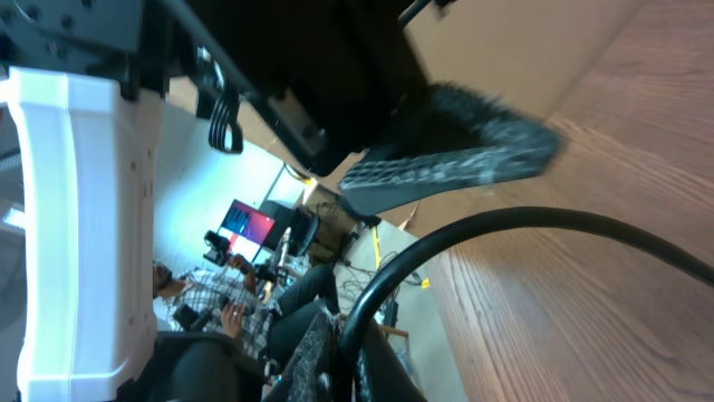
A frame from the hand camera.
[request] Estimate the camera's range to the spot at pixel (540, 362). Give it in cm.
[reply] 47.7
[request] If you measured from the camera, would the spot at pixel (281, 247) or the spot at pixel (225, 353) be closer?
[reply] spot at pixel (225, 353)
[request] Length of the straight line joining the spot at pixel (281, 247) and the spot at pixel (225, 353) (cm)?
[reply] 258.8
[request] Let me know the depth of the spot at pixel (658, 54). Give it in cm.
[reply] 55.8
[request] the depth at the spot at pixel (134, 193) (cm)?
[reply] 20.7
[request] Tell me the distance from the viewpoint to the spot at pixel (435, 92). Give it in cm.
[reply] 15.8
